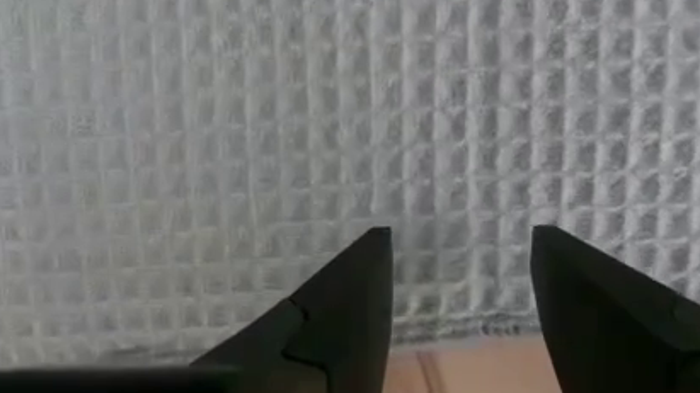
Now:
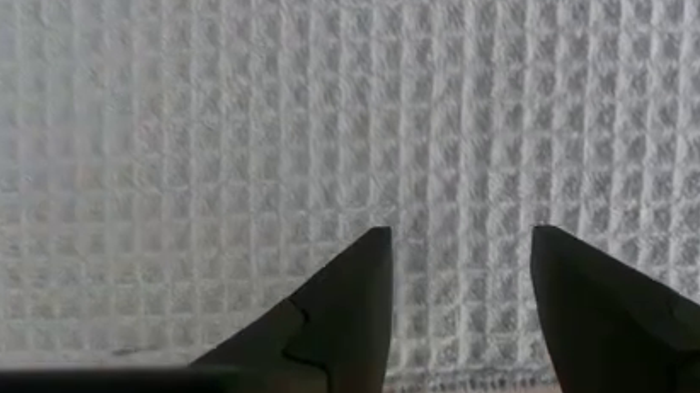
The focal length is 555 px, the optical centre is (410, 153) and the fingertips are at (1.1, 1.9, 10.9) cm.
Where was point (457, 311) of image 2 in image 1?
[468, 255]
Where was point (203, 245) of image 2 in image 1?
[203, 228]
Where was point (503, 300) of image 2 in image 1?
[515, 243]
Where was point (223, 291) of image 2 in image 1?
[226, 273]
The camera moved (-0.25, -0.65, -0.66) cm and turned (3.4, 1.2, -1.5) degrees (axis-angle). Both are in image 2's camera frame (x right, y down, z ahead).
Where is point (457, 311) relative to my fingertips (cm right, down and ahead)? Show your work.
Match in image 1: (468, 255)
Lens distortion: small
Without the rotation = (468, 255) rotated by (-3.4, -1.2, 1.5) degrees = (454, 291)
Disparity in y = 291 - 311 = -20 px
Pixels from centre = 291 - 153 = 138 px
Depth = (focal length * move down - pixels from centre * move ahead) / disparity = (555 * (-0.65) - 138 * (-0.66)) / (-20) = (-360.75 - (-91.08)) / (-20) = -269.67 / (-20) = 13.5 cm
Right of the camera = (x - centre x) * depth / focal length = (457 - 410) * 13.5 / 555 = 1.1 cm
Down from the camera = (y - centre y) * depth / focal length = (311 - 153) * 13.5 / 555 = 3.8 cm
Offset = (right, down, depth) - fingertips = (1.1, 3.8, 13.5) - (1.1, 1.9, 10.9) = (0.0, 1.9, 2.6) cm
Between the fingers? no
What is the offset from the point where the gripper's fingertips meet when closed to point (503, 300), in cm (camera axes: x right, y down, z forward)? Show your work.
Match in image 1: (515, 243)
Lens distortion: small
Without the rotation = (515, 243) rotated by (-3.4, -1.2, 1.5) degrees = (501, 279)
Disparity in y = 279 - 300 = -21 px
Pixels from centre = 279 - 153 = 126 px
Depth = (focal length * move down - pixels from centre * move ahead) / disparity = (555 * (-0.65) - 126 * (-0.66)) / (-21) = (-360.75 - (-83.16)) / (-21) = -277.59 / (-21) = 13.2 cm
Right of the camera = (x - centre x) * depth / focal length = (503 - 410) * 13.2 / 555 = 2.2 cm
Down from the camera = (y - centre y) * depth / focal length = (300 - 153) * 13.2 / 555 = 3.5 cm
Offset = (right, down, depth) - fingertips = (2.2, 3.5, 13.2) - (1.1, 1.9, 10.9) = (1.1, 1.6, 2.3) cm
Between the fingers? no
